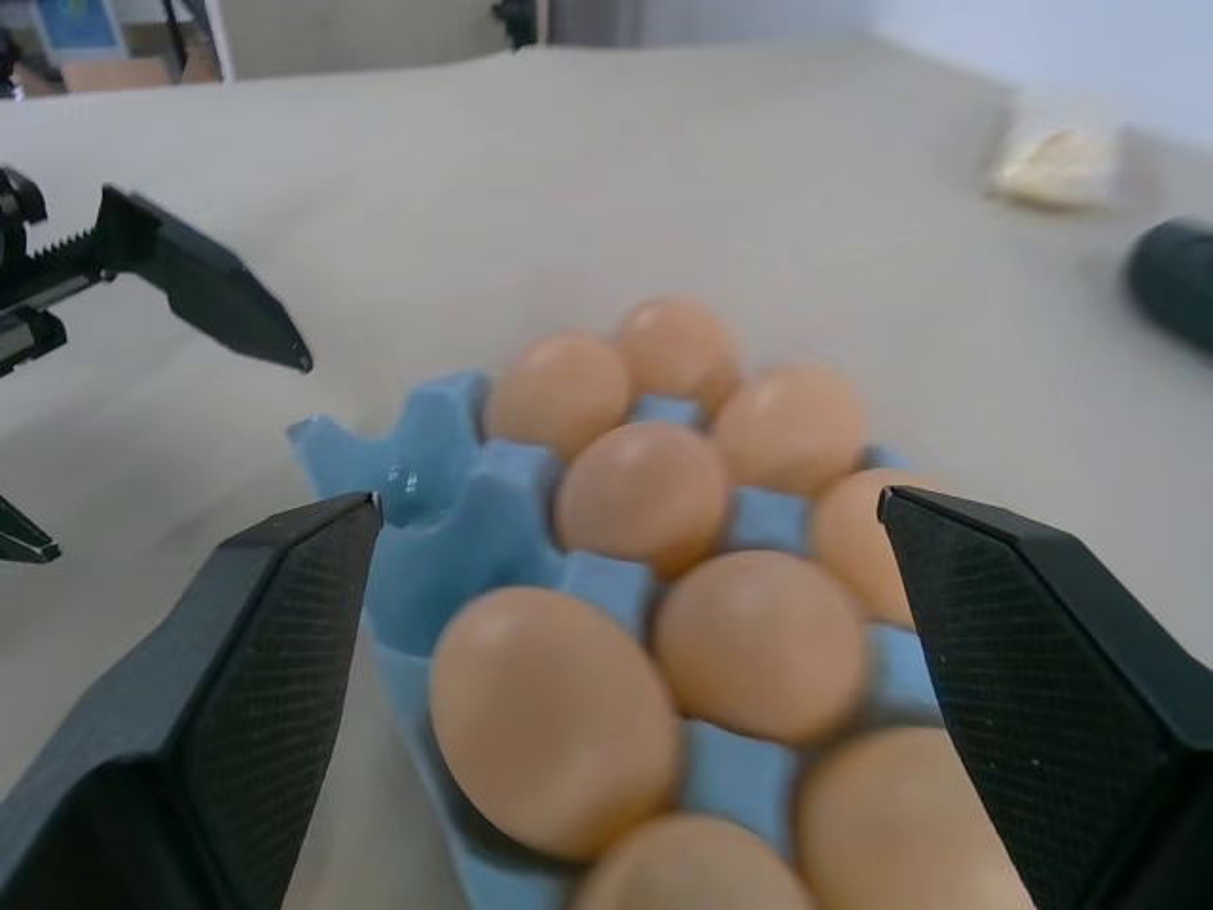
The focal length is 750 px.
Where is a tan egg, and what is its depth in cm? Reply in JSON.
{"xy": [760, 643], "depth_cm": 14.4}
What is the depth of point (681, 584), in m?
0.16
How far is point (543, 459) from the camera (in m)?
0.19
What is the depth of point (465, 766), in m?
0.13
